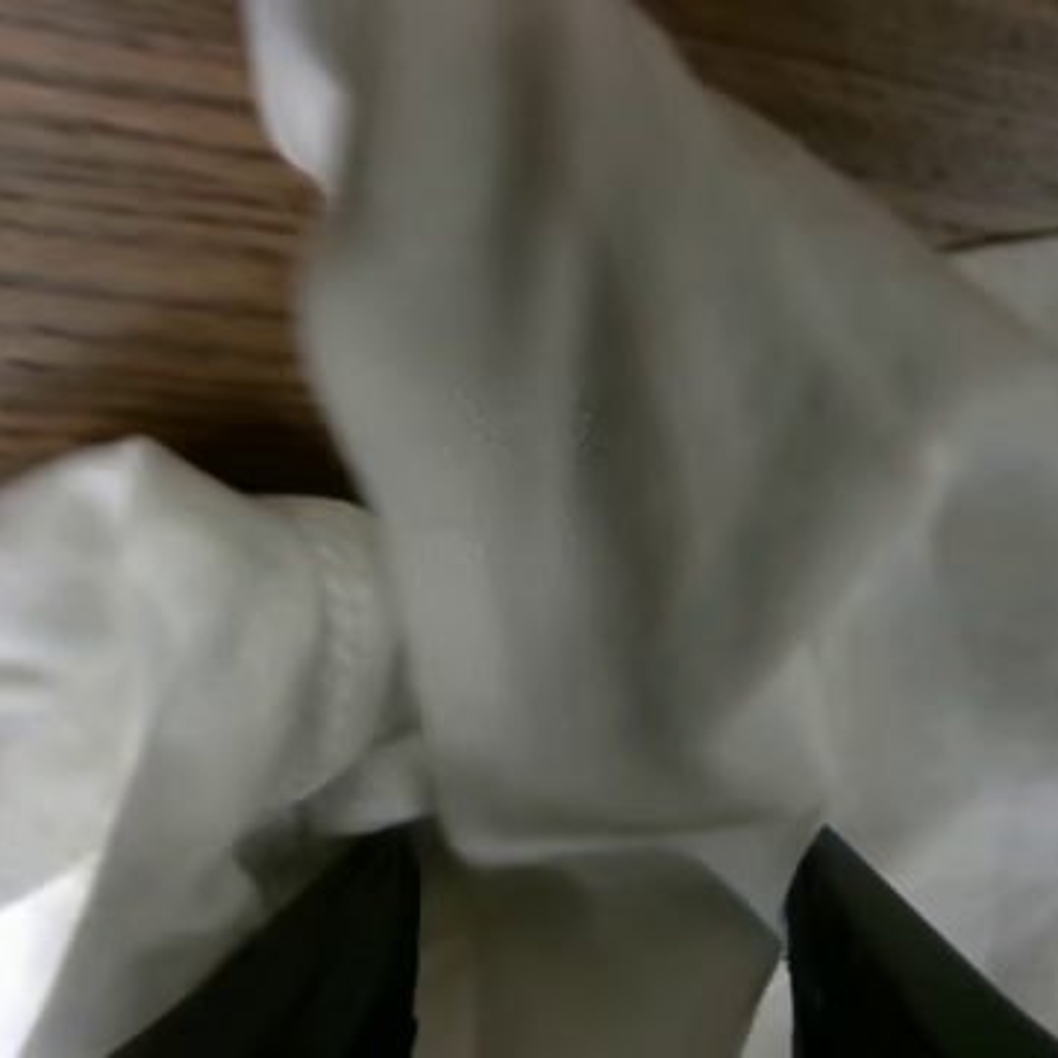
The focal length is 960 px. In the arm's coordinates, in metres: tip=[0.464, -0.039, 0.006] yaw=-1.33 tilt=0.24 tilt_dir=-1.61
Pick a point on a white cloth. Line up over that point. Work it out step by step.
White cloth: pixel (997, 556)
Spot straight below the gripper: (596, 853)
Offset right in the image ≈ 0.043 m
Offset up in the image ≈ 0.028 m
Image right, in the arm's axes = (cos(yaw), sin(yaw)) = (cos(-1.33), sin(-1.33)) = (0.238, -0.971)
Image up, in the arm's axes = (-sin(yaw), cos(yaw)) = (0.971, 0.238)
Move = offset right × image right + offset up × image up = 0.043 × (0.238, -0.971) + 0.028 × (0.971, 0.238) = (0.037, -0.035) m
New position = tip + move = (0.464, -0.039) + (0.037, -0.035) = (0.501, -0.074) m
Distance to move = √(0.037² + (-0.035)²) = 0.051 m
Already lined up (within 0.02 m)? 0.051 ≥ 0.02, so no
